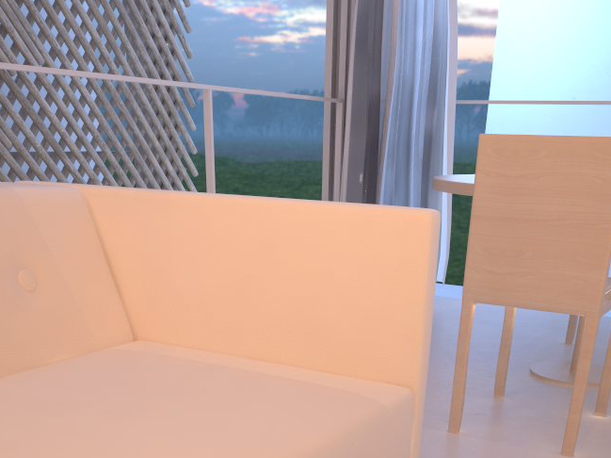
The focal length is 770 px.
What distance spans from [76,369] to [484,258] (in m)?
0.63

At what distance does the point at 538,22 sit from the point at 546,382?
7.27 m

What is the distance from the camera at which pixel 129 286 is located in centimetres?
86

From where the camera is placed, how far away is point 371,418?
2.05 feet

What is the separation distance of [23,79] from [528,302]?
9.78 feet

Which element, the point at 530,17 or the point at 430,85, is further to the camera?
the point at 530,17

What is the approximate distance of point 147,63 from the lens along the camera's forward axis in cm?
442

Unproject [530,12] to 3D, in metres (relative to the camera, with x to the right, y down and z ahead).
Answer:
(2.04, -1.80, 8.31)

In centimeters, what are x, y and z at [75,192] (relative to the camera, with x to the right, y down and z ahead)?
(-23, -3, 86)

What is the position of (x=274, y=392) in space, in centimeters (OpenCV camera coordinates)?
(-3, 13, 64)

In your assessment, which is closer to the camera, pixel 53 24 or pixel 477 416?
pixel 477 416

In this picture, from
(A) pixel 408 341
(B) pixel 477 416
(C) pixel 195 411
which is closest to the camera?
(C) pixel 195 411

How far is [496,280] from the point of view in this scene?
1.13 metres

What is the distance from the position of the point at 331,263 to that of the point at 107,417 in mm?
260

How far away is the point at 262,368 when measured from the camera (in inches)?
28.7

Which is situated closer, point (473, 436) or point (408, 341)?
point (408, 341)

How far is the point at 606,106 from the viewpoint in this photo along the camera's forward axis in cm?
796

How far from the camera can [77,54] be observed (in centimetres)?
393

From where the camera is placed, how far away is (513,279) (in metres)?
1.11

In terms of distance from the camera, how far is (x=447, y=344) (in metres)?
1.76

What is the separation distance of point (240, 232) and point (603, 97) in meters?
7.78

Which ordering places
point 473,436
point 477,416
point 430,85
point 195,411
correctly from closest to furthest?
point 195,411 < point 473,436 < point 477,416 < point 430,85

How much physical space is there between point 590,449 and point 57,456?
2.86 ft
